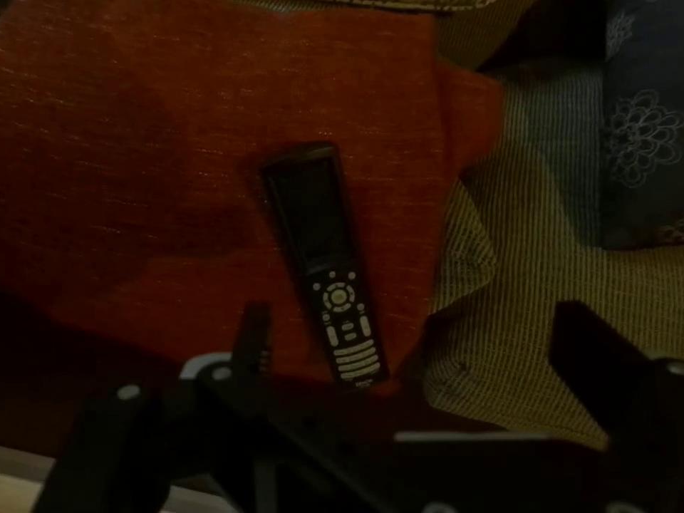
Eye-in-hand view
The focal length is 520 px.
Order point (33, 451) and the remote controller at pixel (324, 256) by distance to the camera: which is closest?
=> remote controller at pixel (324, 256)
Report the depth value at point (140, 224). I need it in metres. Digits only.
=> 0.439
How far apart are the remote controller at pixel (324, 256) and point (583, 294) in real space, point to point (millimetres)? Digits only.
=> 264
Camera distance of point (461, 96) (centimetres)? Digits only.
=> 51.7
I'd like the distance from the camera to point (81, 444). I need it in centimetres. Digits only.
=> 9.0
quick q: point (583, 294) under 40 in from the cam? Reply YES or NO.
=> YES
